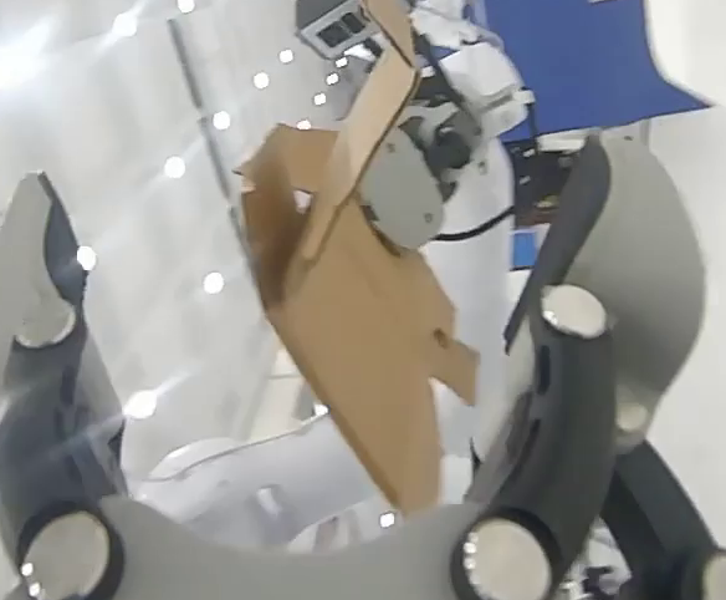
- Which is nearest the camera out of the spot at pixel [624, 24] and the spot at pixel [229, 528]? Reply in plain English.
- Weighing the spot at pixel [624, 24] against the spot at pixel [229, 528] for camera distance, the nearer is the spot at pixel [229, 528].
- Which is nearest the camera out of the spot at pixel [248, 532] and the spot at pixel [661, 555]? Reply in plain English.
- Weighing the spot at pixel [248, 532] against the spot at pixel [661, 555] for camera distance, the nearer is the spot at pixel [661, 555].
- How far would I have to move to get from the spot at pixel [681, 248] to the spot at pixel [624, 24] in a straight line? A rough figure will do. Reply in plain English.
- The segment joining the spot at pixel [681, 248] and the spot at pixel [624, 24] has a length of 52 in.
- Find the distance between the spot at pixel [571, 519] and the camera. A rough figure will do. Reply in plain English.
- Relative to the camera, the spot at pixel [571, 519] sits at a depth of 3 in.
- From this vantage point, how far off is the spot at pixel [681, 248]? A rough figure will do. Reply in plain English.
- From the lens, the spot at pixel [681, 248] is about 4 in away.
